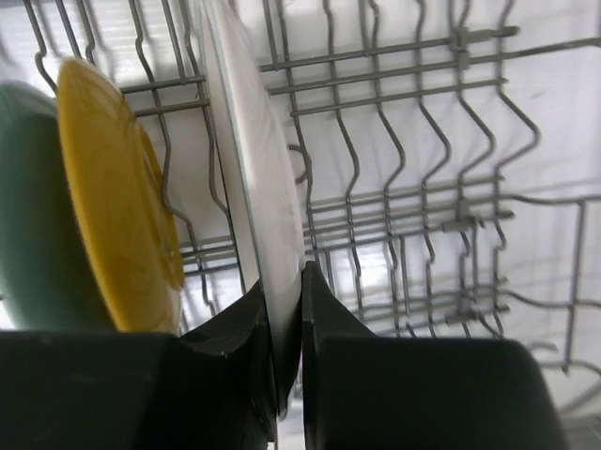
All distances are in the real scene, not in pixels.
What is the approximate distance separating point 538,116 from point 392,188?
11.6 cm

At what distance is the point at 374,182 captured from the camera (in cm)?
26.7

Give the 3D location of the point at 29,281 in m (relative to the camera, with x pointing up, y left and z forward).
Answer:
(-0.020, 0.092, 0.120)

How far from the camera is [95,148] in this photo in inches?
5.28

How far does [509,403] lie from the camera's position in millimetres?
30

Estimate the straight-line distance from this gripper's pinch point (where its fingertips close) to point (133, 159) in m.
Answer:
0.090

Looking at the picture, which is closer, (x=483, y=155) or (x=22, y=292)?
(x=22, y=292)

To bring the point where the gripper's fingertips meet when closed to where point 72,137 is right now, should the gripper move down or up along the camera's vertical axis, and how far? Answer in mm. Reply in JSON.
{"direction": "up", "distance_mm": 48}

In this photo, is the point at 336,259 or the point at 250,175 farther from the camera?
the point at 336,259

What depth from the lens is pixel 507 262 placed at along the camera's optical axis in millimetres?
300

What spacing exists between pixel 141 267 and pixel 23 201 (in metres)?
0.046

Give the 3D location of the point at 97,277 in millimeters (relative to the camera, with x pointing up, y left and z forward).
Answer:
(-18, 70, 121)

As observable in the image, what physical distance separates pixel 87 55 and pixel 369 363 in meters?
0.263

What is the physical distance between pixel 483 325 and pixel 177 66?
31.2cm

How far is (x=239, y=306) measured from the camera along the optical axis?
0.311 feet

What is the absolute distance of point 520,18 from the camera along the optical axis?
23.9 centimetres

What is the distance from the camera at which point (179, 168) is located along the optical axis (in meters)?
0.251

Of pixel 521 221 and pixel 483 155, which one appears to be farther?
pixel 521 221

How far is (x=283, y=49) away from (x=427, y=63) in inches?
3.77

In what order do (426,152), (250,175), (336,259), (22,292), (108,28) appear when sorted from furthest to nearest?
(336,259) → (426,152) → (108,28) → (22,292) → (250,175)

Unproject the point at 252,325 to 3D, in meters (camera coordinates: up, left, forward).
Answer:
(-0.023, 0.013, 0.082)

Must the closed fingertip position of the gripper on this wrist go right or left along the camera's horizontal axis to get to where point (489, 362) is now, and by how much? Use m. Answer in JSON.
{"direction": "right", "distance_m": 0.022}

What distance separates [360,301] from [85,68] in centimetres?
23.6

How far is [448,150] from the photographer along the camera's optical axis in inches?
10.41

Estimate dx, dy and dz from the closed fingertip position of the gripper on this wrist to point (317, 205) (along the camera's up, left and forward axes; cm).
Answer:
(3.1, -1.2, 12.0)

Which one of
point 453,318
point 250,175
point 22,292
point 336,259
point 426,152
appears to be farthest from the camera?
point 453,318

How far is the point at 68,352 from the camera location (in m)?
0.033
